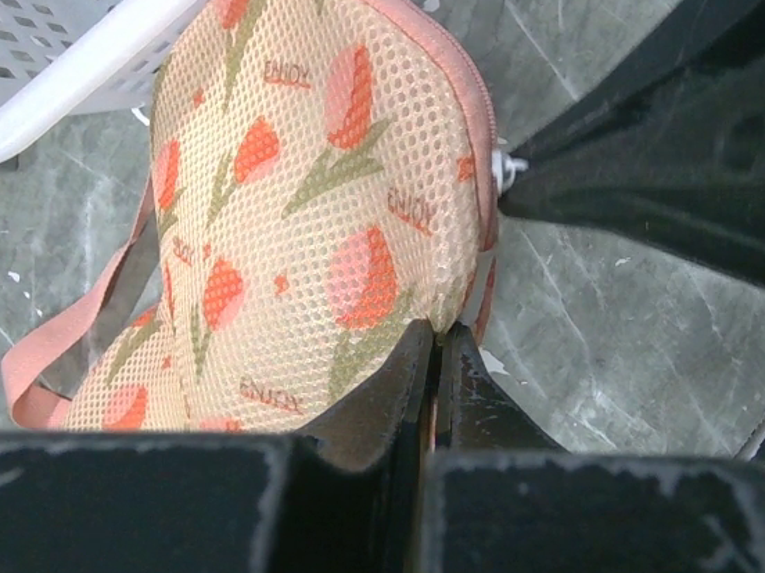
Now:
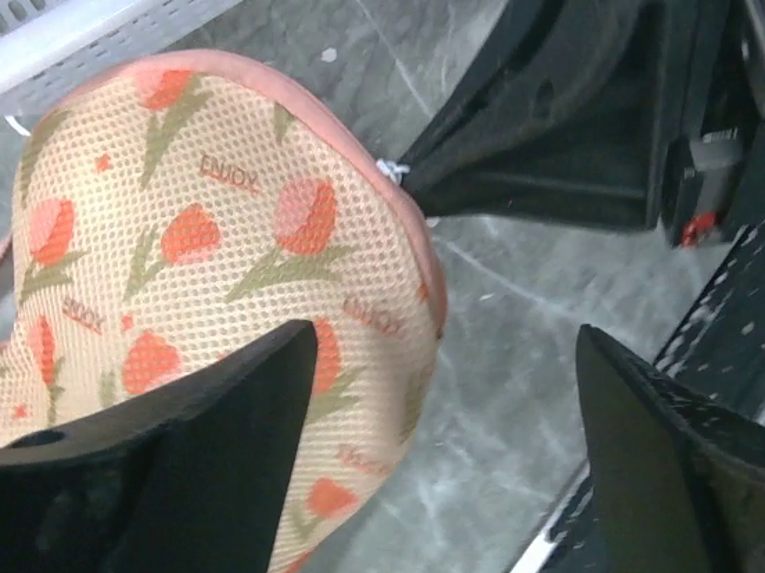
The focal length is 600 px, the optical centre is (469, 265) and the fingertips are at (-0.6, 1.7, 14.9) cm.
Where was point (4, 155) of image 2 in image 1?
[134, 148]
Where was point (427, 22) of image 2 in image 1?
out of view
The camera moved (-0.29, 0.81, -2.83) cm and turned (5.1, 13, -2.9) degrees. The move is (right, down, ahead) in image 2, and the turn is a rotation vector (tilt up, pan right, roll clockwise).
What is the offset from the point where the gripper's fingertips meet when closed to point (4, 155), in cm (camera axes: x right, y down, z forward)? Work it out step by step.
Match in image 1: (134, 148)
Lens distortion: small
Without the rotation = (134, 148) rotated by (-5.1, -13, 2.9) degrees = (-60, 164)
Parallax in x = -60 - 4 = -64 px
Pixels from centre = -60 - 469 = -529 px
Depth = (focal length * move right - pixels from centre * move ahead) / parallax = (600 * (-0.29) - (-529) * (-2.83)) / (-64) = (-174 - 1497.07) / (-64) = -1671.07 / (-64) = 26.1 cm
Right of the camera: about -20.5 cm
Down from the camera: about -4.9 cm
From the fingertips = (right, down, depth) - fingertips = (-20.5, -4.9, 26.1) - (-0.6, 1.7, 14.9) = (-19.9, -6.6, 11.2) cm
Is that point where the fingertips would close? no
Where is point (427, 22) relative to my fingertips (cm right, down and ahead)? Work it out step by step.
Match in image 1: out of view, so can't triangulate
Depth by eye: about 29.9 cm
Right of the camera = (x - centre x) * depth / focal length = (427 - 469) * 29.9 / 600 = -2.1 cm
Down from the camera = (y - centre y) * depth / focal length = (22 - 265) * 29.9 / 600 = -12.1 cm
From the fingertips = (right, down, depth) - fingertips = (-2.1, -12.1, 29.9) - (-0.6, 1.7, 14.9) = (-1.5, -13.8, 15.0) cm
Is that point where the fingertips would close? no
